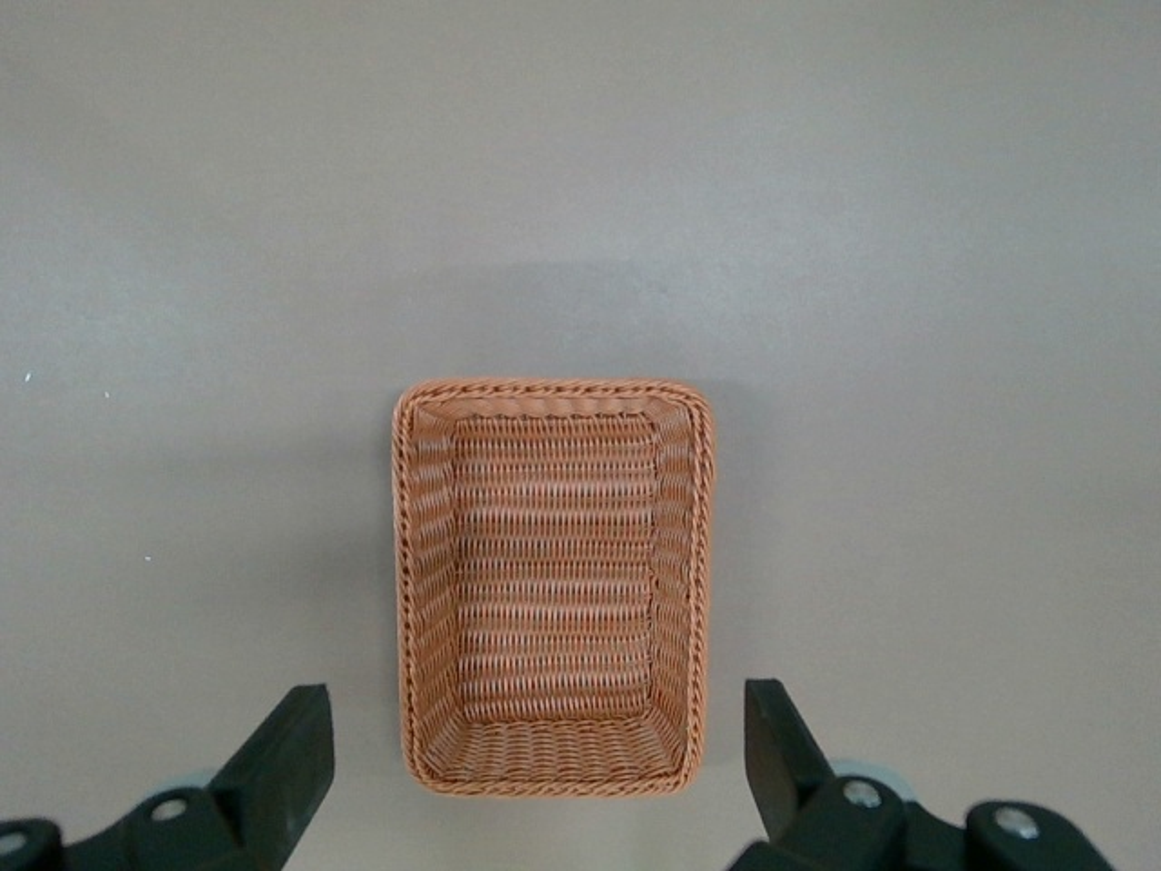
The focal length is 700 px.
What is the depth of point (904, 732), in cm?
62.7
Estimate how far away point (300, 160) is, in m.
0.560
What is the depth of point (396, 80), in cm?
55.1
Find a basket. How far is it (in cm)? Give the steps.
Location: (554, 498)
Endpoints: (553, 381), (553, 793)
Size in pixels = 793 − 381 = 412 px
Real size ≈ 32.5 cm
Depth = focal length × real size / size in pixels = 700 × 32.5 / 412 = 55.2 cm
